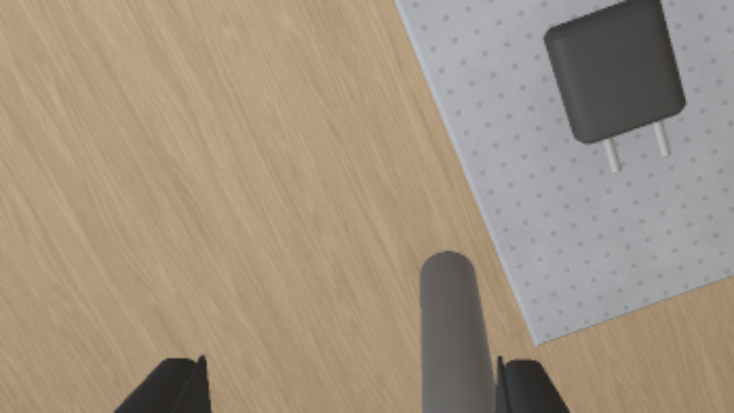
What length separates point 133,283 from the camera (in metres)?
1.23

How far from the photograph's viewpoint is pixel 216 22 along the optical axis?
1077 millimetres

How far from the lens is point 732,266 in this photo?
294 mm

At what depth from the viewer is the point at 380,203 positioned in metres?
1.16

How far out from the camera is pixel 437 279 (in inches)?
43.23

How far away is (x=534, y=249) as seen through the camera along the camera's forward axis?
0.30 m

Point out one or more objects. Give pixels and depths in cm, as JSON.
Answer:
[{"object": "charger", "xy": [616, 74], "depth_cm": 25.2}]

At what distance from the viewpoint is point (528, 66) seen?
271mm
